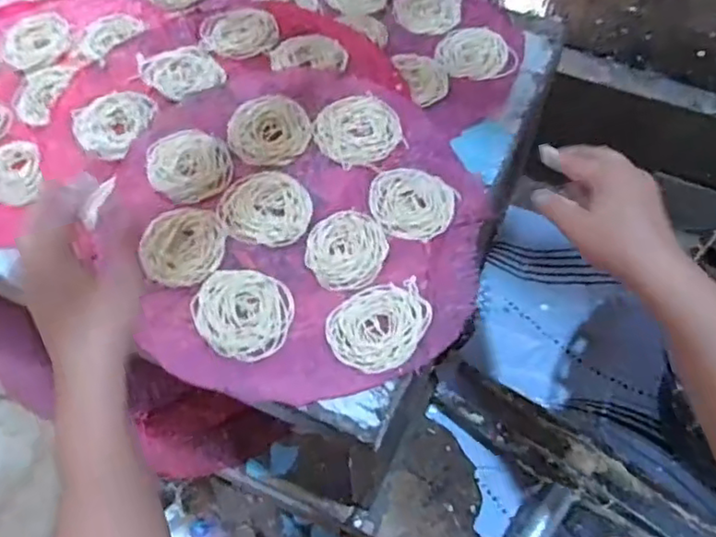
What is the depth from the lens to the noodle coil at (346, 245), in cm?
53.1
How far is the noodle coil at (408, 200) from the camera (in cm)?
55.7
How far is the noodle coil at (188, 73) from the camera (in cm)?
63.2
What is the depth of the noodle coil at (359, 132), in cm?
58.8
